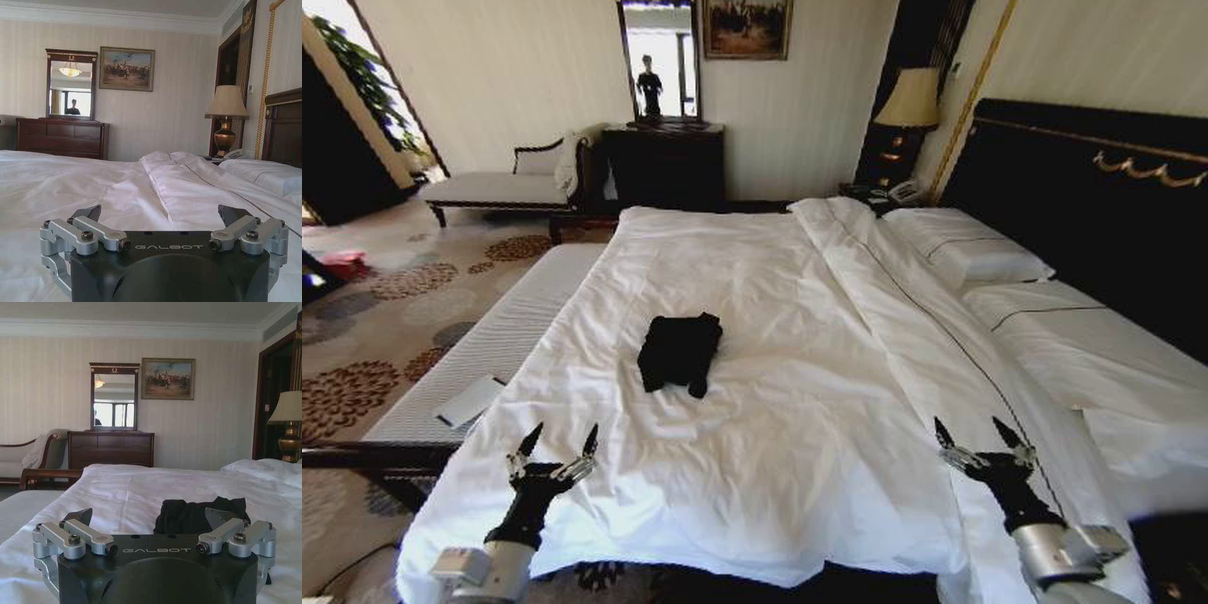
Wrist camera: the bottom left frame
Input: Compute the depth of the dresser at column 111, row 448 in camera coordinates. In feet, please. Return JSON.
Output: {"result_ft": 10.6}
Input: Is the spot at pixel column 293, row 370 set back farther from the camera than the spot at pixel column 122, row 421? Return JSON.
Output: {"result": false}
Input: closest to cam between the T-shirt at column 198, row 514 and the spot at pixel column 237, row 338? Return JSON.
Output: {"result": "T-shirt at column 198, row 514"}
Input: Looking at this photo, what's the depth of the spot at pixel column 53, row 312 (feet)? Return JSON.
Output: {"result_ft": 10.7}
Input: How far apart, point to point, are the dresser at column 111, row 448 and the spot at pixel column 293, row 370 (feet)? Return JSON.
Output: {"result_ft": 7.6}
